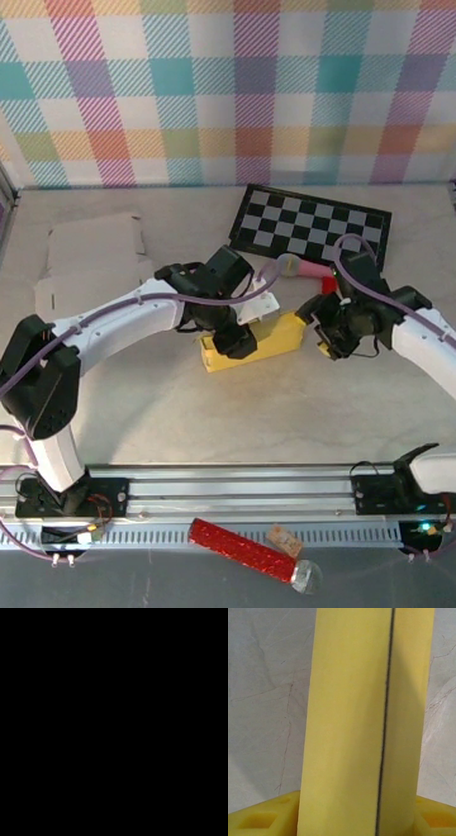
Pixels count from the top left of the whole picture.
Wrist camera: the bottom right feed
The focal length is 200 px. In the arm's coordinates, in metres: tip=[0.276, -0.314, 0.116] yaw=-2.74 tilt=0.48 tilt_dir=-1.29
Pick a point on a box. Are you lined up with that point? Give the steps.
Box: pixel (360, 733)
Spot straight below the gripper: (348, 801)
Offset right in the picture: about 0.001 m
Offset up in the picture: about 0.033 m
Picture right, in the arm's axes = (cos(yaw), sin(yaw)) = (cos(-2.74), sin(-2.74)) = (-0.920, -0.391)
Picture up, in the arm's axes = (-sin(yaw), cos(yaw)) = (0.391, -0.920)
Move = offset right * picture right + offset up * picture up = 0.001 * (-0.920, -0.391) + 0.033 * (0.391, -0.920) = (0.012, -0.031) m
New position = tip + move = (0.276, -0.314) + (0.012, -0.031) = (0.288, -0.345) m
Distance to move = sqrt(0.012^2 + (-0.031)^2) = 0.033 m
Lined up (within 0.02 m)? 0.033 >= 0.02, so no
